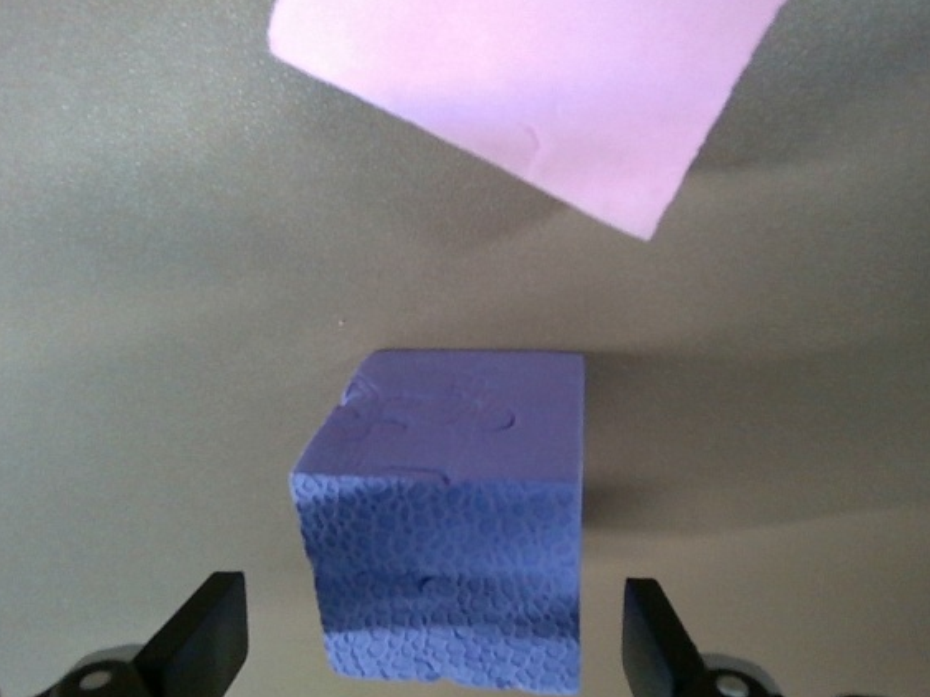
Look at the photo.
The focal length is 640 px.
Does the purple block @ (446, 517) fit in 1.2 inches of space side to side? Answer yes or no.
no
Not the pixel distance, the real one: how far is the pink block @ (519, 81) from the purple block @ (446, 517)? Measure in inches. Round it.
About 3 inches, straight-line.
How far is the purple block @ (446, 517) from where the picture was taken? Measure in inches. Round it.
The purple block @ (446, 517) sits about 5 inches away.
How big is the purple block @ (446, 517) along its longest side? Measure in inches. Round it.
Best guess, 3 inches.
